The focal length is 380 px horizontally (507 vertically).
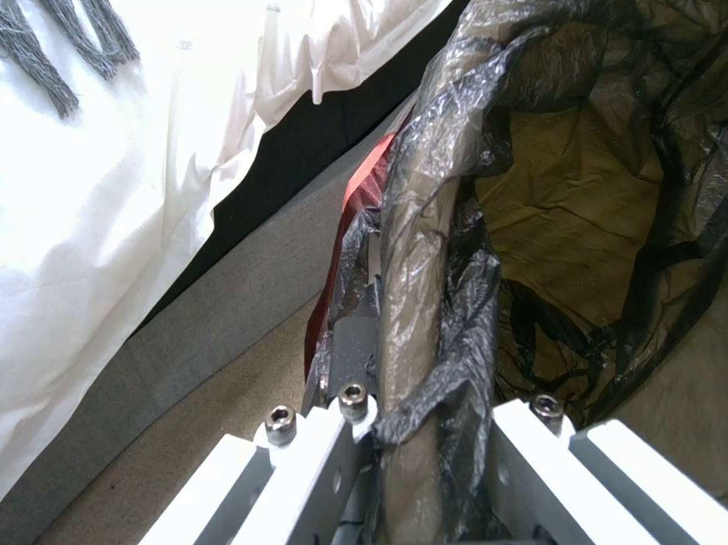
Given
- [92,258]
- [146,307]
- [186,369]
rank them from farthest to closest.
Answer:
[186,369]
[146,307]
[92,258]

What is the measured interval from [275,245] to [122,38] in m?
0.322

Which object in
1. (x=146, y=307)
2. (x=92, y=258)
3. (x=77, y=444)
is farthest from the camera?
(x=77, y=444)

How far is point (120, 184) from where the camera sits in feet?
1.274

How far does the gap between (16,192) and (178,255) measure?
15.8cm

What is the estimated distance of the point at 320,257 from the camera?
2.448 ft

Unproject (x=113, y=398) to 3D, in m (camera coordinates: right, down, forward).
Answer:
(-0.370, 0.140, 0.553)

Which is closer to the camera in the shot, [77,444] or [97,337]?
[97,337]

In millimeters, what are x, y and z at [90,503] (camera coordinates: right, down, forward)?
(-396, 251, 539)

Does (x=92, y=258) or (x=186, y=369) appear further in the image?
(x=186, y=369)

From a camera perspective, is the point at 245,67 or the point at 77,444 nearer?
the point at 245,67

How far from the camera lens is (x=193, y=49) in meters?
0.433

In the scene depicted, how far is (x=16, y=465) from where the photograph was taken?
1.216ft

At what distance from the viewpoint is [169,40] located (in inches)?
16.61

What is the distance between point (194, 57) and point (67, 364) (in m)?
0.282

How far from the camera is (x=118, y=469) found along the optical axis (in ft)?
1.859

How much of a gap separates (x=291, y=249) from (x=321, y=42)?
280mm

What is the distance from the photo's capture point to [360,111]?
0.746 meters

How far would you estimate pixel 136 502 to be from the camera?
53.3 centimetres

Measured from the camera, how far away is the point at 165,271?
45.9 centimetres

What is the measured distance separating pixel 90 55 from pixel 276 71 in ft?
0.658

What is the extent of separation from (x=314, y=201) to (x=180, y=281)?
25.2cm

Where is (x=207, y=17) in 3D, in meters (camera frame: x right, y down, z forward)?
(-0.185, -0.226, 0.446)
